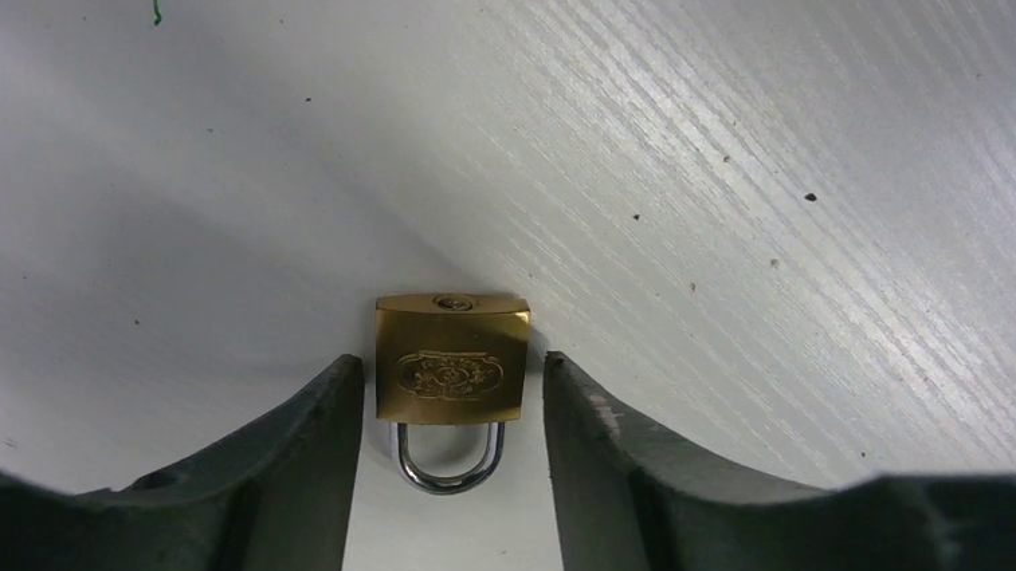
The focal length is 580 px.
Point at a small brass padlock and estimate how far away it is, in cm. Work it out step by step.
Position in the image: (452, 337)
Edge pixels: (377, 394), (521, 394)
Span in the image = 521 - 377 = 144 px
Real span ≈ 3.5 cm
Distance = focal length * real span / span in the image = 580 * 3.5 / 144 = 14.1 cm
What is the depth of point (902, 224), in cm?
14.2
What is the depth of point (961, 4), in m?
0.123
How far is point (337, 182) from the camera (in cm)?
13.3
